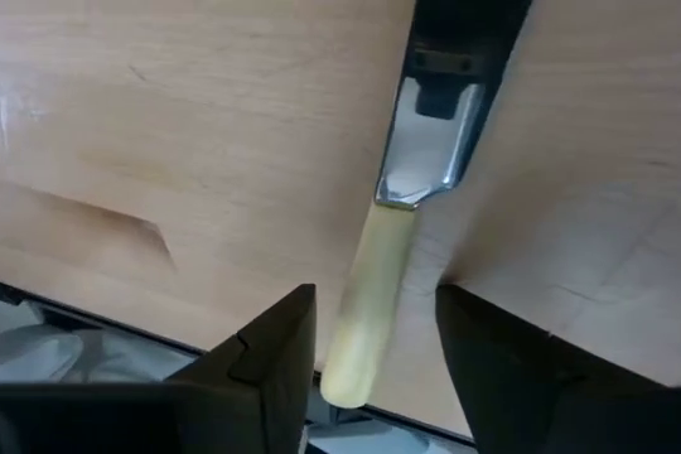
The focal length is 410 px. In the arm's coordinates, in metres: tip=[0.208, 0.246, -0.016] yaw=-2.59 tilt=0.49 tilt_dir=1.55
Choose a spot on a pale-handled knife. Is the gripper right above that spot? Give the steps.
Pale-handled knife: pixel (366, 303)
Where the gripper would land: (375, 297)
Offset right in the image: about -0.001 m
Offset up in the image: about 0.009 m
Image right, in the arm's axes = (cos(yaw), sin(yaw)) = (cos(-2.59), sin(-2.59)) = (-0.852, -0.524)
Image up, in the arm's axes = (-sin(yaw), cos(yaw)) = (0.524, -0.852)
Move = offset right * image right + offset up * image up = -0.001 * (-0.852, -0.524) + 0.009 * (0.524, -0.852) = (0.006, -0.007) m
Goal = tip + move = (0.208, 0.246) + (0.006, -0.007) = (0.214, 0.239) m
Distance to move = sqrt(0.006^2 + (-0.007)^2) = 0.009 m
Lined up (within 0.02 m)? 0.009 < 0.02, so yes
